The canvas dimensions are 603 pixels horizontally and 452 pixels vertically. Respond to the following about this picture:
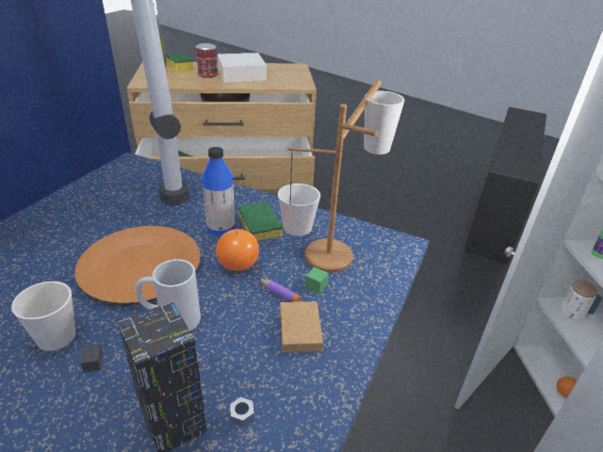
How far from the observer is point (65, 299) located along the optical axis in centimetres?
76.6

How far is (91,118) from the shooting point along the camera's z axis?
1.175 m

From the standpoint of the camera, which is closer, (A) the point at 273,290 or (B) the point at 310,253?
(A) the point at 273,290

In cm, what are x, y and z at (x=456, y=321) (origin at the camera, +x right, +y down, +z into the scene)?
(60.0, 37.0, 179.9)

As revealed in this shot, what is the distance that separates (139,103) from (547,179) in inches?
49.61

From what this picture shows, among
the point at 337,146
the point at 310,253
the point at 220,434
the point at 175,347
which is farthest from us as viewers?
the point at 310,253

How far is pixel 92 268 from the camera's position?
899 millimetres

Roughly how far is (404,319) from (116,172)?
1.168m

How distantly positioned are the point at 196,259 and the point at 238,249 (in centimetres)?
10.6

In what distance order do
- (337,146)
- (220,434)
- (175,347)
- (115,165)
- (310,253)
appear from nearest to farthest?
(175,347)
(220,434)
(337,146)
(310,253)
(115,165)

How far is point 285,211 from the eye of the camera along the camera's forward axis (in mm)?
920

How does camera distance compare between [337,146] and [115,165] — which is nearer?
[337,146]

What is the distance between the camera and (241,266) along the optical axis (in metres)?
0.895

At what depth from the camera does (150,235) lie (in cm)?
99.2

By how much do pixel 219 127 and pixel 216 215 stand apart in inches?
29.51

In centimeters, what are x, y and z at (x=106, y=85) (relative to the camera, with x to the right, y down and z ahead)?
(-49.8, -36.0, 118.9)

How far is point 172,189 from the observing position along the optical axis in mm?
1098

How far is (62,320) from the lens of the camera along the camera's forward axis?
724 millimetres

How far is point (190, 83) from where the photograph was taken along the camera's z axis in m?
1.703

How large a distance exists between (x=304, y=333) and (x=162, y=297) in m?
0.239

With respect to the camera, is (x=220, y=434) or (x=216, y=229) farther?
(x=216, y=229)

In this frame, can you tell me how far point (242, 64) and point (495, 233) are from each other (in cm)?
128.2

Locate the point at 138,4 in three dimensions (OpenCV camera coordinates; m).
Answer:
(-0.300, -0.410, 0.859)
